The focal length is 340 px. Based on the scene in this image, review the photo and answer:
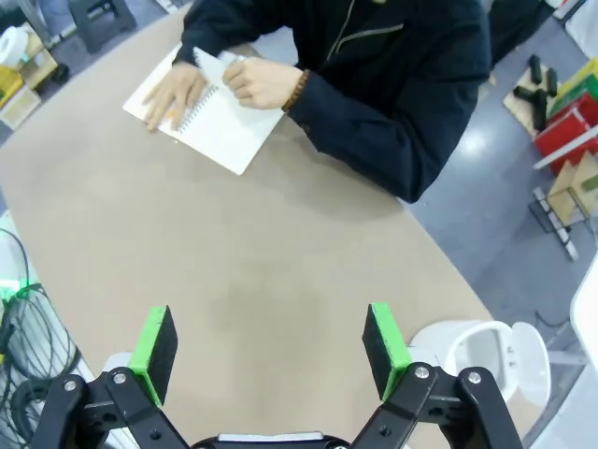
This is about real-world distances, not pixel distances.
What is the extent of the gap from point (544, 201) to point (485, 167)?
0.444 metres

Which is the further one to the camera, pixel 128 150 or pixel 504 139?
pixel 504 139

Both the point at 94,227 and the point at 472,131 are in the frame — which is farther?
the point at 472,131

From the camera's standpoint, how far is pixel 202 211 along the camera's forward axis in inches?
21.35

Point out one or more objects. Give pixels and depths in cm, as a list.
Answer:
- notebook (220, 122): 57.4 cm
- paper (210, 65): 50.4 cm

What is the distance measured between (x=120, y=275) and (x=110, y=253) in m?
0.041

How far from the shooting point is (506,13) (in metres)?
1.157

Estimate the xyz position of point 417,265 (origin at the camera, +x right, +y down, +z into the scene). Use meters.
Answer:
(0.203, 0.054, 0.556)

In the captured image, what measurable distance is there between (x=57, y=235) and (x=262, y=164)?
40.0cm

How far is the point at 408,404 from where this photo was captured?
0.262ft

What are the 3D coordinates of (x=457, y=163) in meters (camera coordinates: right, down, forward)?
(0.835, -0.368, 1.630)

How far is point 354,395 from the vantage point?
1.650 ft

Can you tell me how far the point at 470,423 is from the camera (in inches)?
3.12

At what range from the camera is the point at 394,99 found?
0.555 meters

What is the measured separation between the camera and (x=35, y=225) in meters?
0.508

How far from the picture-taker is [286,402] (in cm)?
49.3

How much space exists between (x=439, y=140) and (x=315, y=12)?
1.136ft

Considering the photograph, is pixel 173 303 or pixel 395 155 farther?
pixel 173 303
